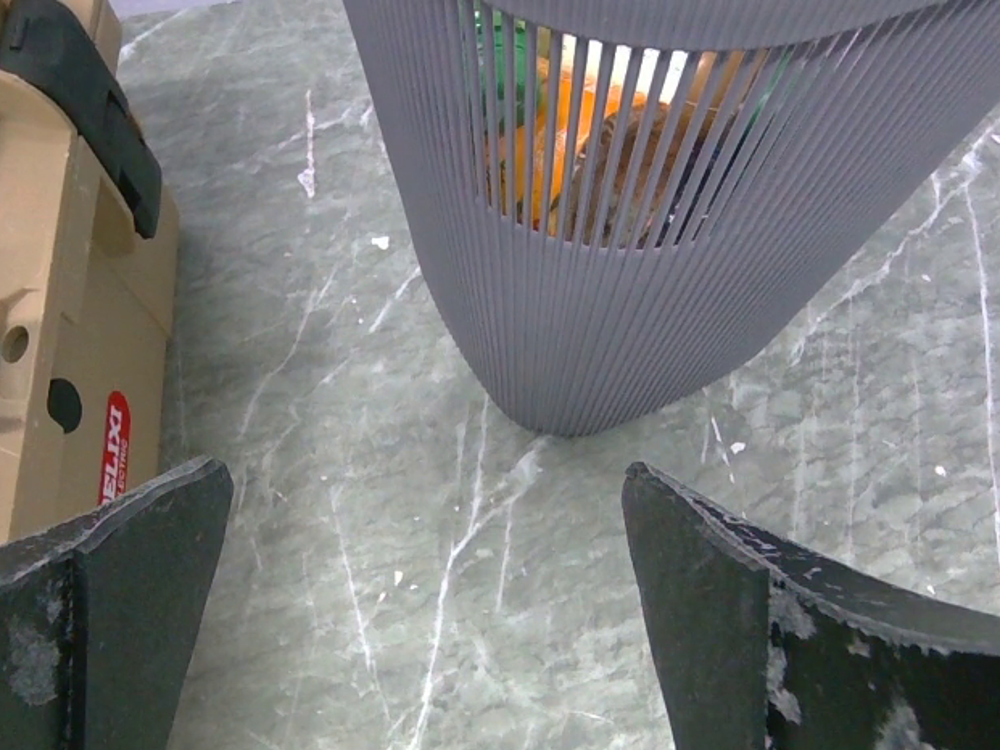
Looking through the camera, the bin seen at (627, 256) is about 0.232 metres away.
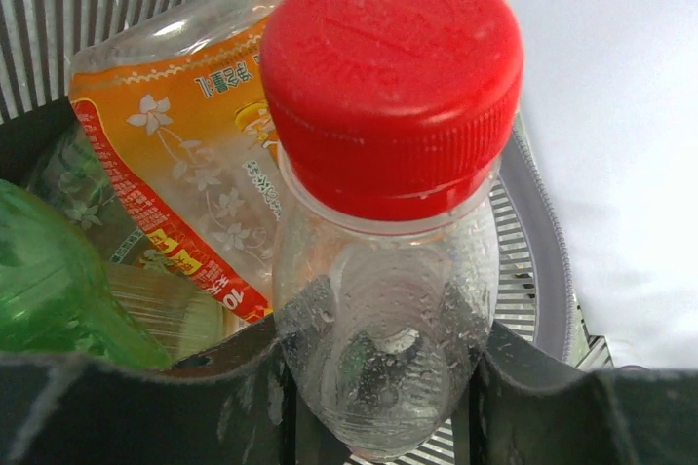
Looking through the camera, the green bottle is about 0.113 metres away.
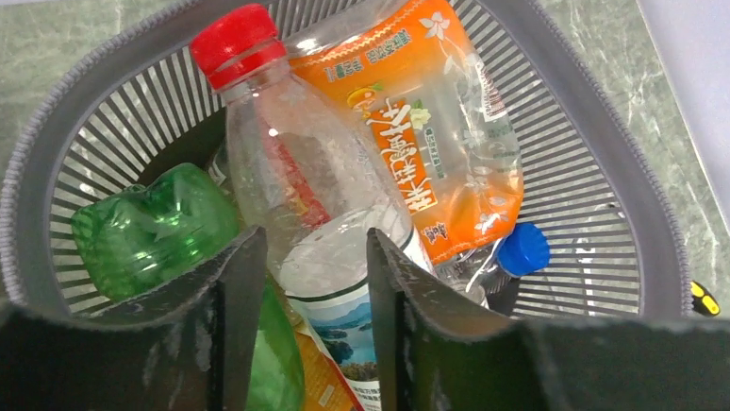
Looking through the camera, the green bottle seen at (153, 231) is about 0.150 metres away.
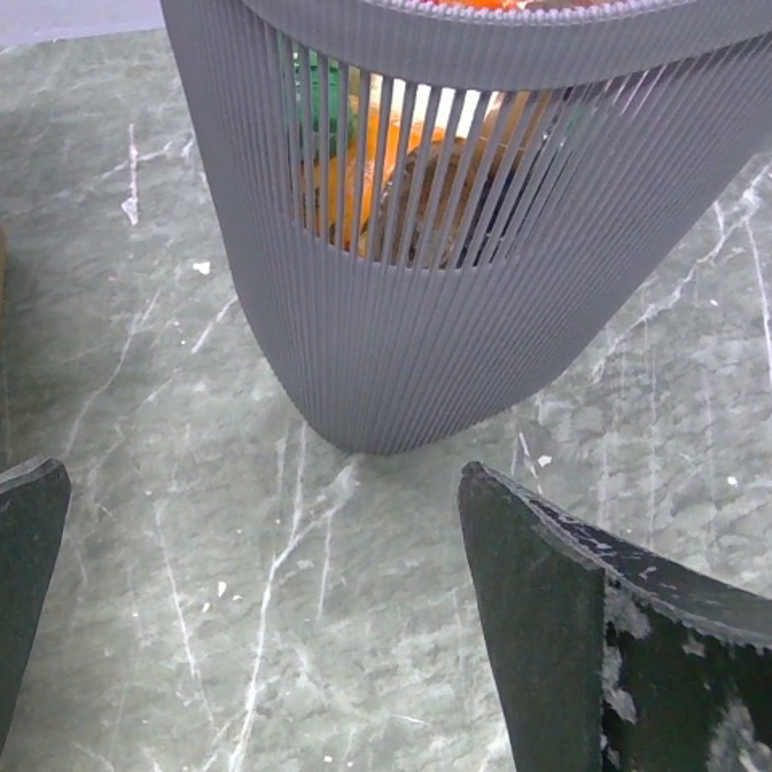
Looking through the camera, the bin seen at (468, 160) is about 0.199 metres away.
